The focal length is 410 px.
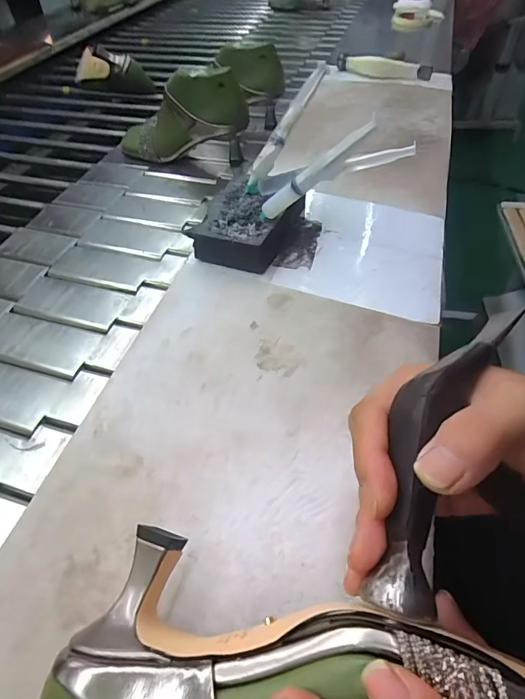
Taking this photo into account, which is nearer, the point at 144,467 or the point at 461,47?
the point at 144,467

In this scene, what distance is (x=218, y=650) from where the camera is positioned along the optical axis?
0.169 meters

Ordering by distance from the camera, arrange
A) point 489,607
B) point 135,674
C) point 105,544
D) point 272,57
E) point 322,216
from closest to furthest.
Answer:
point 135,674 < point 105,544 < point 489,607 < point 322,216 < point 272,57

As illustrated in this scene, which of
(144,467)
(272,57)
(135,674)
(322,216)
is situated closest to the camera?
(135,674)

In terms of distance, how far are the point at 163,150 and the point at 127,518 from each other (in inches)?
23.40

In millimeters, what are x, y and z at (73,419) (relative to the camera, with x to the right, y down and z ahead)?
(-171, 63, 373)

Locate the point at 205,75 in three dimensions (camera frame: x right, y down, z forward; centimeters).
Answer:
(-8.2, -39.3, 59.2)

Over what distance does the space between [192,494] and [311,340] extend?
0.157 metres

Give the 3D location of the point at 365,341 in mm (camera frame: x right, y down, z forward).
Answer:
(87, -7, 350)

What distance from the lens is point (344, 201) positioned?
0.479 meters

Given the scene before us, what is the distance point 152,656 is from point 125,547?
8.8cm

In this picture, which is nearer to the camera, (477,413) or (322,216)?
(477,413)

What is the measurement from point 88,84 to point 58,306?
760mm

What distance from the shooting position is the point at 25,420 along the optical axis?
14.78 inches

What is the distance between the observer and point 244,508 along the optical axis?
0.264 metres

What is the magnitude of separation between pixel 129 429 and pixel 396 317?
0.239 meters

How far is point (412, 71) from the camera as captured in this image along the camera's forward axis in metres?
0.726

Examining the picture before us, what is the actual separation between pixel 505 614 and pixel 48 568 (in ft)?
1.139

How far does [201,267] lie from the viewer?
0.417 meters

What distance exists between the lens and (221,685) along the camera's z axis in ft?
0.525

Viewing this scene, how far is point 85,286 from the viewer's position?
0.493m

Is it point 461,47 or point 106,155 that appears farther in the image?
point 461,47

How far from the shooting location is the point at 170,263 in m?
0.510
